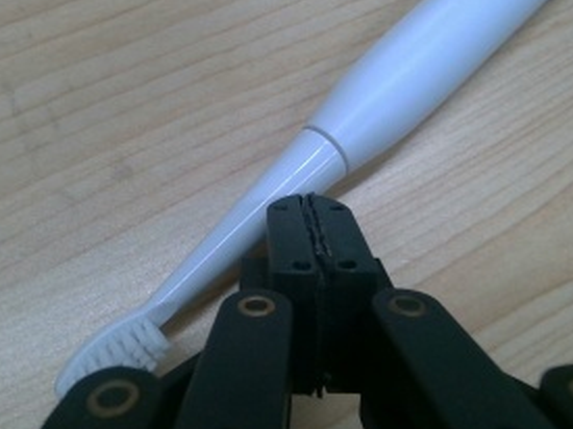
### Has pixel (x=157, y=346) got more than 0.04 m of space between it and the camera?
yes

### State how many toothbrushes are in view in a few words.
Just one toothbrush

### Please determine how far apart the white electric toothbrush located at (x=399, y=73) and pixel (x=190, y=130) are. I need it in metres.
0.059 m

### How do pixel (x=290, y=178) and the white electric toothbrush located at (x=399, y=73) compare, which is closer to the camera?
pixel (x=290, y=178)

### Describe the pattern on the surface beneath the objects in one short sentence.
The surface has a light wood grain with fine streaks running across it.

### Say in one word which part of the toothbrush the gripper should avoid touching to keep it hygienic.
Bristles

